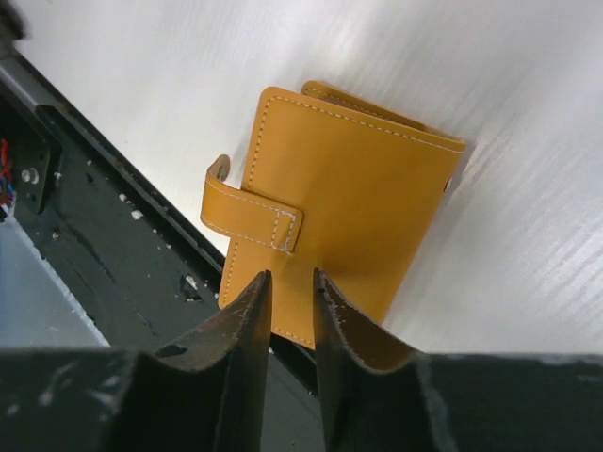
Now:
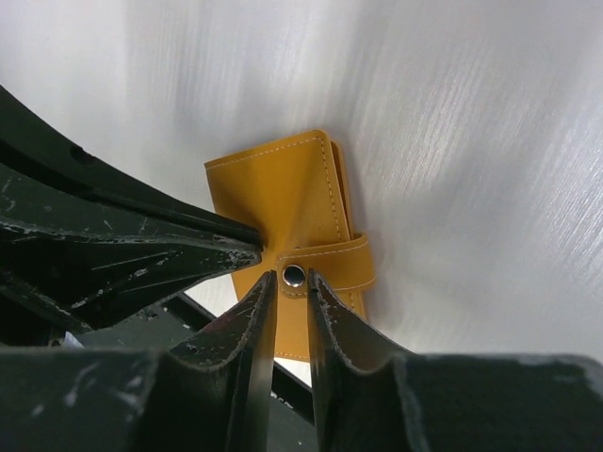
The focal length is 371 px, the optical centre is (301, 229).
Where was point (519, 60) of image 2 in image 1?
out of view
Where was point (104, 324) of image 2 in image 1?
moved
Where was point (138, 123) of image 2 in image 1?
[255, 70]
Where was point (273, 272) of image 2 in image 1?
on the gripper
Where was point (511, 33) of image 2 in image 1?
out of view
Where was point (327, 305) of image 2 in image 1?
on the gripper
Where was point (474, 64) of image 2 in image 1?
out of view
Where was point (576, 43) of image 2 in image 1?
out of view
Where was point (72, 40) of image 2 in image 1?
out of view
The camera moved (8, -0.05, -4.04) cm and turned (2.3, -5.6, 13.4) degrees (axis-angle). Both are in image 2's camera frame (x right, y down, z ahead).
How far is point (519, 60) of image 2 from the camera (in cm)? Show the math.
In image 1: out of view, so can't triangulate
Depth by eye ≈ 11.5 cm
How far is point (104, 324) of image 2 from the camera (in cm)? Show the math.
In image 1: it moved, so can't triangulate
Depth by eye ≈ 15.8 cm
